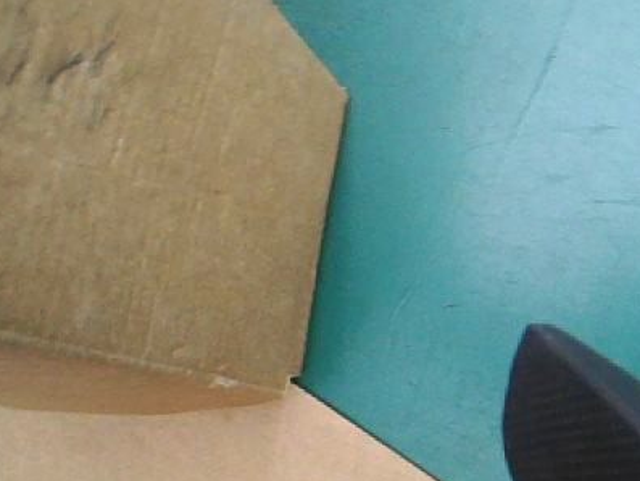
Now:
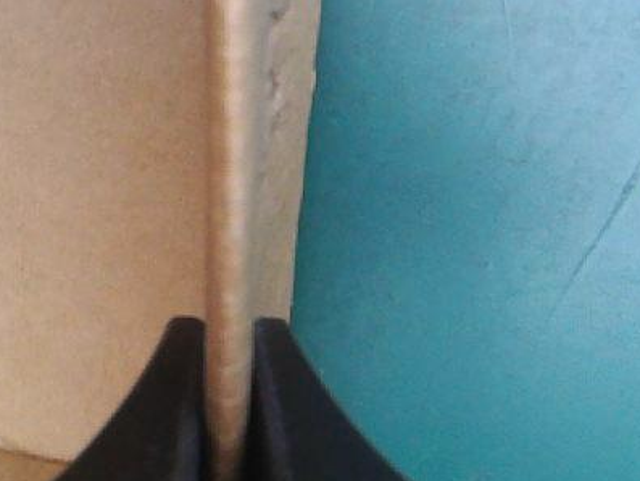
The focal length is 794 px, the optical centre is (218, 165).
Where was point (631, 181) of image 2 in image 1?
[549, 52]
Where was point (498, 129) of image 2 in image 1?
[452, 24]
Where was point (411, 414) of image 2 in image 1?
[391, 251]
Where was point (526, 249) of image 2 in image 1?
[474, 111]
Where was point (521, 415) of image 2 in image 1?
[475, 247]
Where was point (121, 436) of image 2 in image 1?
on the gripper
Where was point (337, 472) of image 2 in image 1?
on the gripper
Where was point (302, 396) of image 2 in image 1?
on the gripper
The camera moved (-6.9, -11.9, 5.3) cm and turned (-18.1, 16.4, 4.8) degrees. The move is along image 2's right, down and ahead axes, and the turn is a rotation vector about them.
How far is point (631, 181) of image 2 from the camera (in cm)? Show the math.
In image 1: (549, 52)
Lens distortion: small
Without the rotation = (549, 52) rotated by (18.1, -16.4, -4.8) degrees = (302, -227)
Shift in y = -227 − 181 = -408 px
Pixels from centre = -227 − 165 = -392 px
Depth = (focal length × move down − pixels from centre × move ahead) ÷ shift = (794 × (-11.9) − (-392) × 5.3) ÷ (-408) = (-9448.6 − (-2077.6)) ÷ (-408) = -7371 ÷ (-408) = 18.1 cm
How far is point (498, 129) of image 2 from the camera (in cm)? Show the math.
In image 1: (452, 24)
Lens distortion: small
Without the rotation = (452, 24) rotated by (18.1, -16.4, -4.8) degrees = (205, -261)
Shift in y = -261 − 129 = -390 px
Pixels from centre = -261 − 165 = -426 px
Depth = (focal length × move down − pixels from centre × move ahead) ÷ shift = (794 × (-11.9) − (-426) × 5.3) ÷ (-390) = (-9448.6 − (-2257.8)) ÷ (-390) = -7190.8 ÷ (-390) = 18.4 cm
